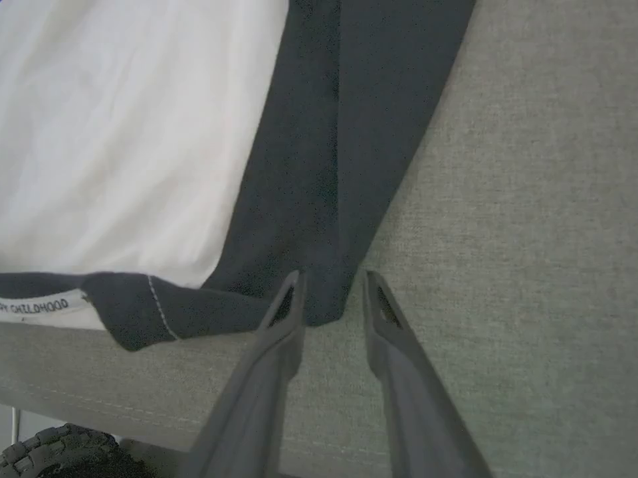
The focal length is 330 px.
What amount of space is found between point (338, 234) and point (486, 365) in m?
0.067

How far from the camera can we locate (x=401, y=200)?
0.404 feet

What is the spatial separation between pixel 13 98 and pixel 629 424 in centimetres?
33.9

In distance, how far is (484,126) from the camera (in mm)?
122

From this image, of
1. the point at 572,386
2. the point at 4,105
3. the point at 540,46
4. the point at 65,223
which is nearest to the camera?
the point at 572,386

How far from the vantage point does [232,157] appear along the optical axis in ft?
0.483

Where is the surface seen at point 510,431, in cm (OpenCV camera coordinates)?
(6.0, 6.1, 9.9)

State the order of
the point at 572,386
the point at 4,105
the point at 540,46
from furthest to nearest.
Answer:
the point at 4,105
the point at 540,46
the point at 572,386

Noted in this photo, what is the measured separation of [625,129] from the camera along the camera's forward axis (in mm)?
109

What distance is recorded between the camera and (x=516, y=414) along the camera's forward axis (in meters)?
0.099

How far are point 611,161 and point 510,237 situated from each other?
0.045 metres

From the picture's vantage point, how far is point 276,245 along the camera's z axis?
12.7 cm

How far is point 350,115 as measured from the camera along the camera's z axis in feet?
0.415

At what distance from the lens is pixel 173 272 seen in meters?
0.139

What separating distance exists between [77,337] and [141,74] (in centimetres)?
13.7

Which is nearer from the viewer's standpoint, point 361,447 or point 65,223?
point 361,447

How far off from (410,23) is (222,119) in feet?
0.303

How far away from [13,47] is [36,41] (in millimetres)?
24

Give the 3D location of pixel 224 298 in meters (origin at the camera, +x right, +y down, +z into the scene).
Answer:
(-0.035, 0.022, 0.125)

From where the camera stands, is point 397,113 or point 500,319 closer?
point 500,319

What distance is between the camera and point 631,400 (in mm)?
91

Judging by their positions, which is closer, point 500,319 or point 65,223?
point 500,319

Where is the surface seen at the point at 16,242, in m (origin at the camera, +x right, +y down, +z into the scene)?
(-0.155, 0.002, 0.170)
